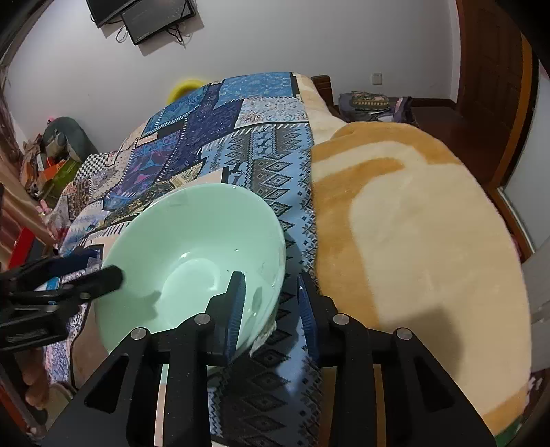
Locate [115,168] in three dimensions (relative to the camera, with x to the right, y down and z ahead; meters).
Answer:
(-0.507, -0.198, 0.547)

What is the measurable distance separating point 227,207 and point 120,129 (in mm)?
1604

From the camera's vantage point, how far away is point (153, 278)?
163 mm

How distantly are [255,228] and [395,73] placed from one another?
66.93 inches

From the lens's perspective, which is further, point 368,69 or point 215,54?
point 368,69

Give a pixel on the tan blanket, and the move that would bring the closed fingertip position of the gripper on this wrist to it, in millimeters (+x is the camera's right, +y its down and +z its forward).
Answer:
[412, 224], offset (87, -39, -20)

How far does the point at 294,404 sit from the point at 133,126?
5.484 ft

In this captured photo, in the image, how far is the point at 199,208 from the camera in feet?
0.547

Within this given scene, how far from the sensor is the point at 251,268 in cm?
14.4

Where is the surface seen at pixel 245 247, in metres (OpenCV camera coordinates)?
(-0.017, 0.013, 0.151)

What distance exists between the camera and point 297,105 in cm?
36.6

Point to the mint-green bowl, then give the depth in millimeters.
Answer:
(193, 261), 173 millimeters

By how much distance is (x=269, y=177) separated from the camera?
181 mm

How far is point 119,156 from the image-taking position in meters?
0.575

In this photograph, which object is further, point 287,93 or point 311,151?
point 287,93

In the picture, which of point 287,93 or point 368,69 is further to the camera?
point 368,69

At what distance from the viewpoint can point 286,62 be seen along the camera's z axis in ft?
3.296

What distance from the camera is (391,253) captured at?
0.111 m

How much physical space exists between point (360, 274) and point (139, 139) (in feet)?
2.319
